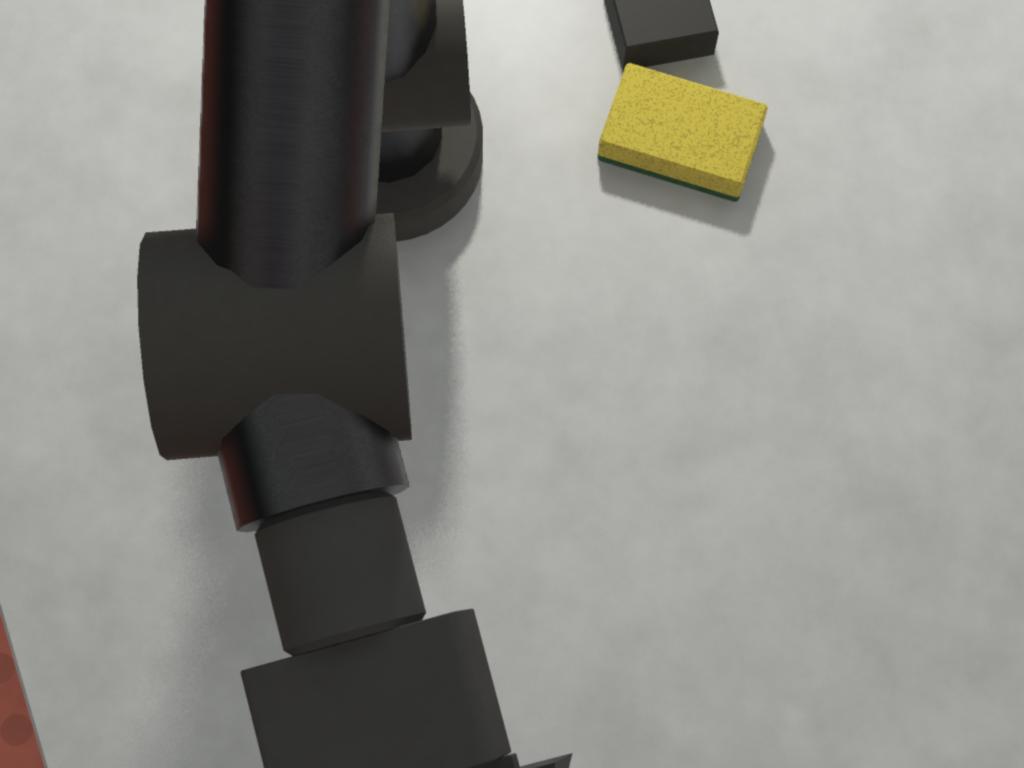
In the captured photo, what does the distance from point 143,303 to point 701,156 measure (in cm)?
52.7

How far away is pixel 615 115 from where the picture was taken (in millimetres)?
1185

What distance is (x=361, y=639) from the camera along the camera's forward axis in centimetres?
73.5

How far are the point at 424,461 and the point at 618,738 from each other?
194 mm

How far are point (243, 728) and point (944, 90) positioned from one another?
0.579 meters

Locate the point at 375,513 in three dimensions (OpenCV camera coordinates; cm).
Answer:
(-5.2, 4.9, 73.9)

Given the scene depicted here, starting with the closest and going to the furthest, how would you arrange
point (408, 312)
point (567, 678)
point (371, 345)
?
point (371, 345) → point (567, 678) → point (408, 312)

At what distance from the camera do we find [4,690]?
1732 mm

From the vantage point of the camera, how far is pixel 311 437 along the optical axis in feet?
2.394

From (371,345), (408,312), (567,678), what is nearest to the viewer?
(371,345)

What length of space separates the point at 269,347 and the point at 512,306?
452 mm

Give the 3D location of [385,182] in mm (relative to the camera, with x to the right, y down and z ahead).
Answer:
(-75, -119, 1156)

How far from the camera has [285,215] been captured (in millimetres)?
720

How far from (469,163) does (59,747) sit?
40.8 cm

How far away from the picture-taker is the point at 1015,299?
3.849 feet

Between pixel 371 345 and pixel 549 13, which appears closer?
pixel 371 345

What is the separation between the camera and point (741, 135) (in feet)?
3.876

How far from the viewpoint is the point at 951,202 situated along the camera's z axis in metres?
1.195

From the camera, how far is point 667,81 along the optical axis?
3.916 ft

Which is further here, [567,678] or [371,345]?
[567,678]

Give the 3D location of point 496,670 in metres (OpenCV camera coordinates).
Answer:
(-0.009, 0.160, 1.091)

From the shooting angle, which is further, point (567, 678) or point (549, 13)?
point (549, 13)

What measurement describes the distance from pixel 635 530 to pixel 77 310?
1.166ft
